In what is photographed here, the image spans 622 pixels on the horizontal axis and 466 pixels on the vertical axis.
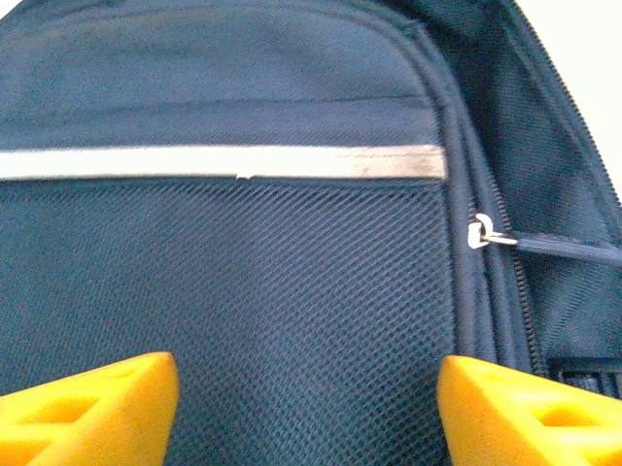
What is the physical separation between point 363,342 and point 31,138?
0.14 meters

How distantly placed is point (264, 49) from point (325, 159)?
0.05m

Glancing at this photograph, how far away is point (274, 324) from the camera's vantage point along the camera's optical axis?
10.9 cm

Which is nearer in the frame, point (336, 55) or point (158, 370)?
point (158, 370)

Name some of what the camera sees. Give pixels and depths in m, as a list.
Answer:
- horizontal pale grey strip (224, 161): 0.122 m
- bag (244, 87): 0.130 m

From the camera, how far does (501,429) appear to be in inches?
2.61

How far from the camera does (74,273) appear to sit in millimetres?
127

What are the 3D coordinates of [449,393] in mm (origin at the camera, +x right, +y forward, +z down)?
(34, 88, 37)

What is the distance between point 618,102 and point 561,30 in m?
0.04

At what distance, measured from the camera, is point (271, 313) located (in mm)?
110

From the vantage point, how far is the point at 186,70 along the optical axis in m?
0.14

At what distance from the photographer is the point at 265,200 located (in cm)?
11.9

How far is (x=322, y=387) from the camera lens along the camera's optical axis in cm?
10.2

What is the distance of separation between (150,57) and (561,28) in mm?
183

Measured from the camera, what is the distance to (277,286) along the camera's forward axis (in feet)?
0.36

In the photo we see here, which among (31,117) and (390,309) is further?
(31,117)

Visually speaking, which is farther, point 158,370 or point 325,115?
point 325,115

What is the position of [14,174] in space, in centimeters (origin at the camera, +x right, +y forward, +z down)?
(-10.5, 13.6, -2.2)
